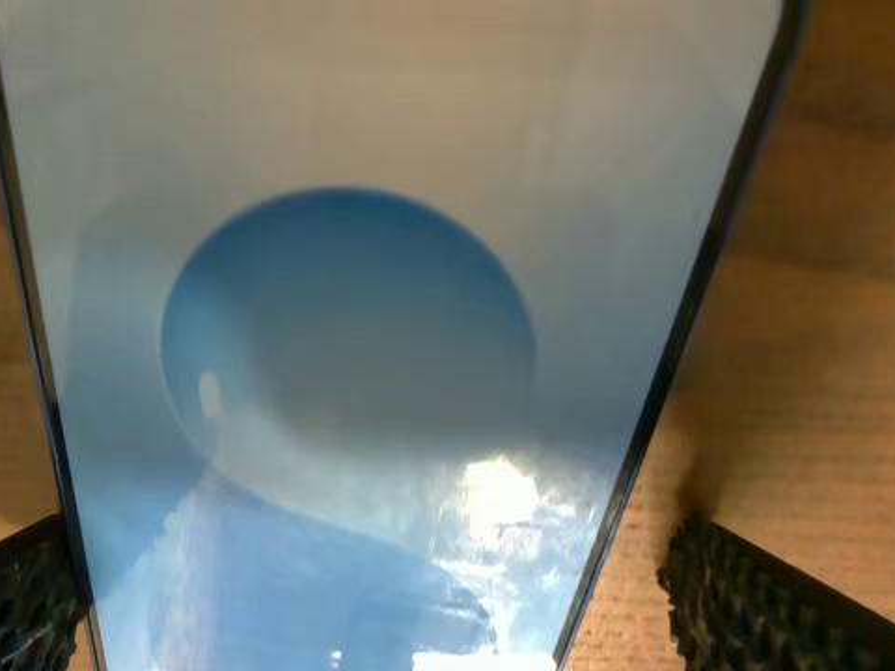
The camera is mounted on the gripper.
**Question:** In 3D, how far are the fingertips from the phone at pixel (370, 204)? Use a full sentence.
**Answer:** From the fingertips, the distance to the phone at pixel (370, 204) comes to 0.055 m.

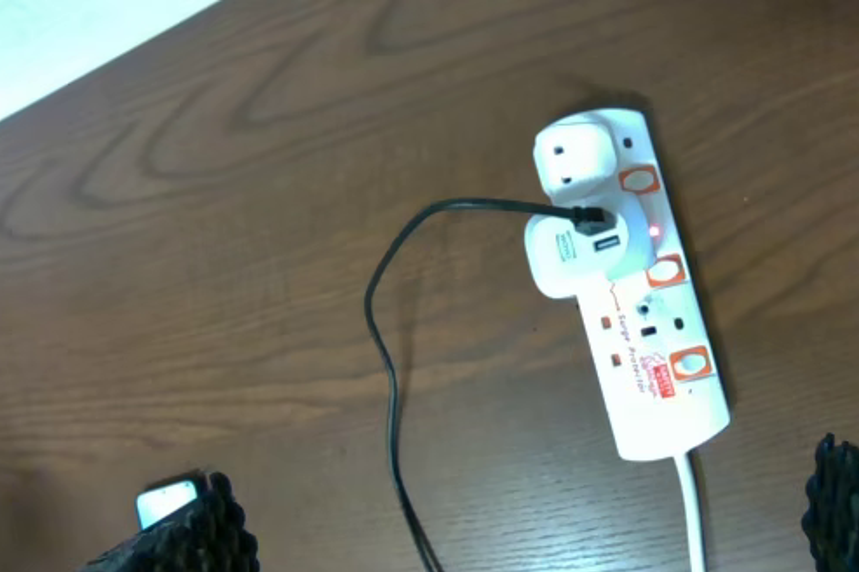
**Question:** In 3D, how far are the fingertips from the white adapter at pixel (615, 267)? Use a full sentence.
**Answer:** From the fingertips, the distance to the white adapter at pixel (615, 267) comes to 0.218 m.

